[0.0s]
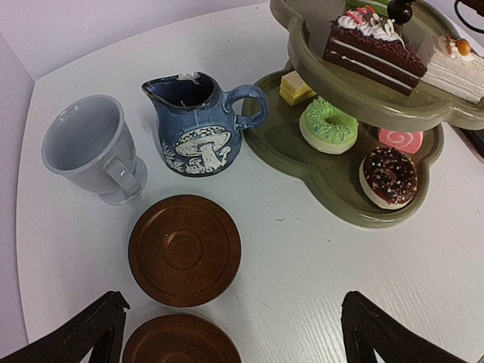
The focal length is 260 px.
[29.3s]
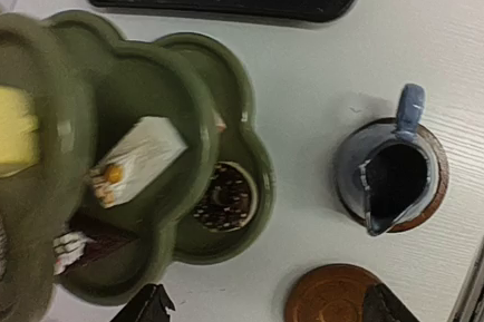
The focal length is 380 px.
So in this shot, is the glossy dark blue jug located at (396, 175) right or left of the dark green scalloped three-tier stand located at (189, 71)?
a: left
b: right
b
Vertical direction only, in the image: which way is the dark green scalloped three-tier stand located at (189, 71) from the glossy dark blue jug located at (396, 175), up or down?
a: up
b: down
a
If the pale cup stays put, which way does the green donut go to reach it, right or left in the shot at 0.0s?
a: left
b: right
a
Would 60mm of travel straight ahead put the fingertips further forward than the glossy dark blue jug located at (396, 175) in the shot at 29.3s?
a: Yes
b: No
b
